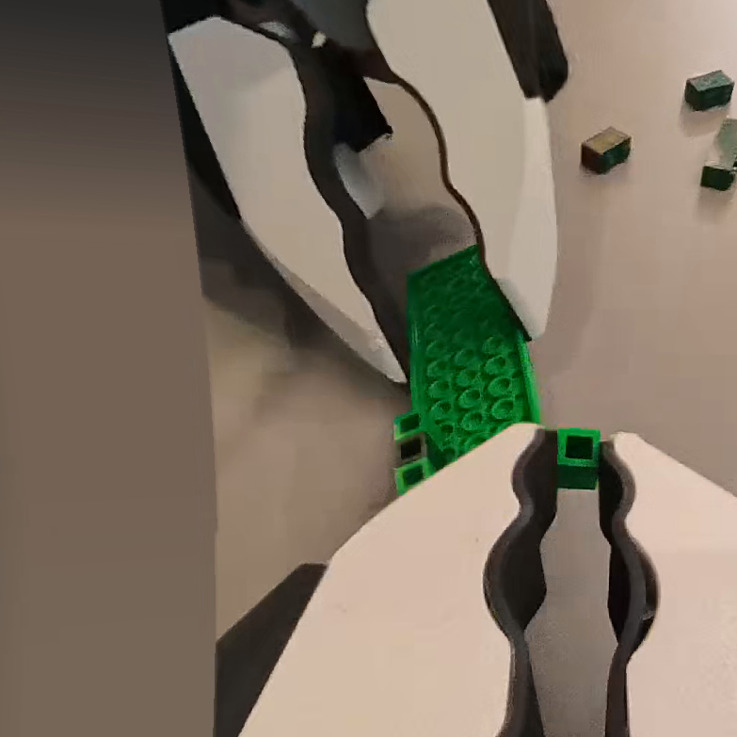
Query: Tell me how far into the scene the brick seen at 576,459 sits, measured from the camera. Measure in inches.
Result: 5.2in
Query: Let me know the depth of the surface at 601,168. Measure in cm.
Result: 27.4cm
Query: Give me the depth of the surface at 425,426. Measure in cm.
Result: 17.5cm
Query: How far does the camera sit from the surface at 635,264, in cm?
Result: 24.1cm
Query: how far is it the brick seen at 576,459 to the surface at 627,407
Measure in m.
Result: 0.079m
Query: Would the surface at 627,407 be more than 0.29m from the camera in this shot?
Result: no
